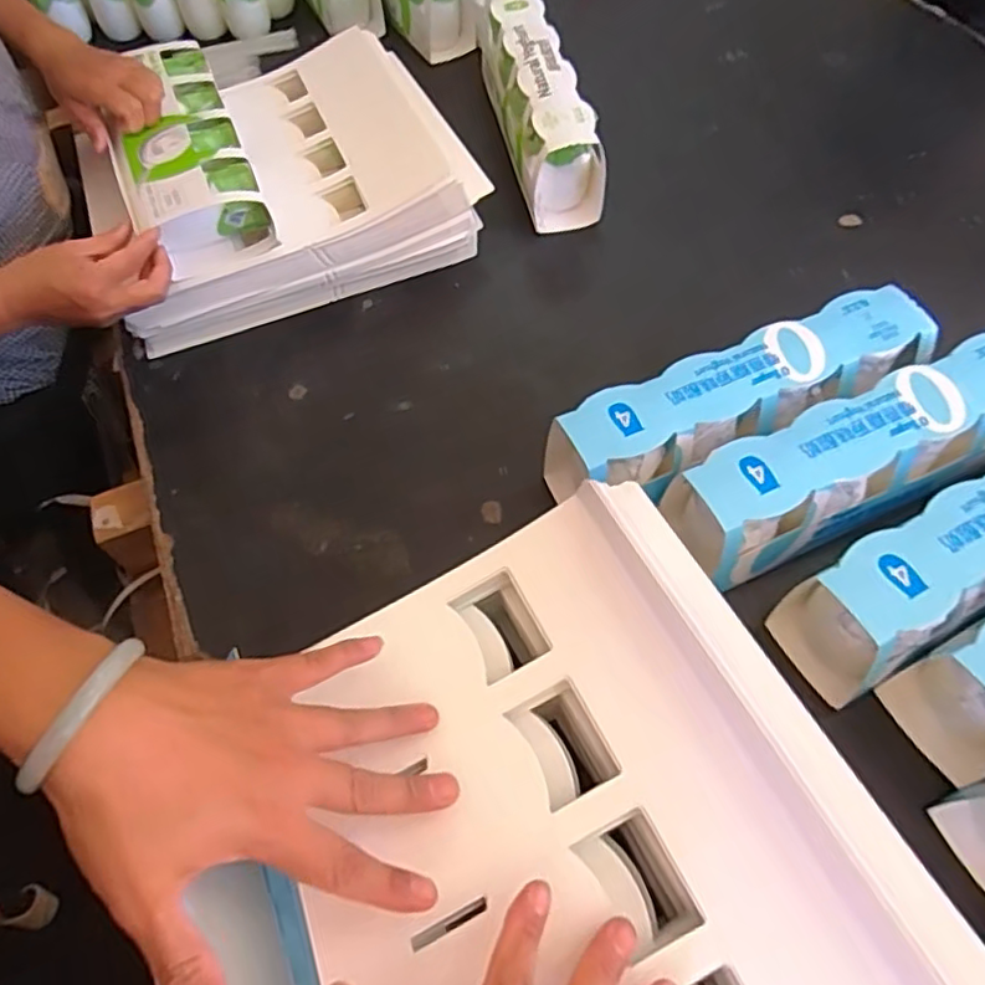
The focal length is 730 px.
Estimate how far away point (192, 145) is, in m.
0.638
